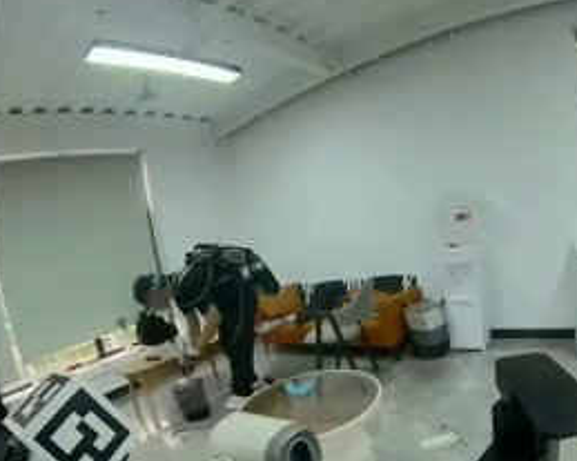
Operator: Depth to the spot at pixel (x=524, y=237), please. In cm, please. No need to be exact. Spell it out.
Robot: two hundred two centimetres
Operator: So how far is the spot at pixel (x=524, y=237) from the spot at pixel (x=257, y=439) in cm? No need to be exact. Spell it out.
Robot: two hundred forty-four centimetres
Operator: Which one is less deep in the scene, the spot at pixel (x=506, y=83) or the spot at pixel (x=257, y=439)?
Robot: the spot at pixel (x=257, y=439)
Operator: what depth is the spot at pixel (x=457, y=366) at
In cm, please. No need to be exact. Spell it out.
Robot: one hundred eighty-nine centimetres
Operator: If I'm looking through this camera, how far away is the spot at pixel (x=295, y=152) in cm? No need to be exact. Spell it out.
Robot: three hundred forty-four centimetres
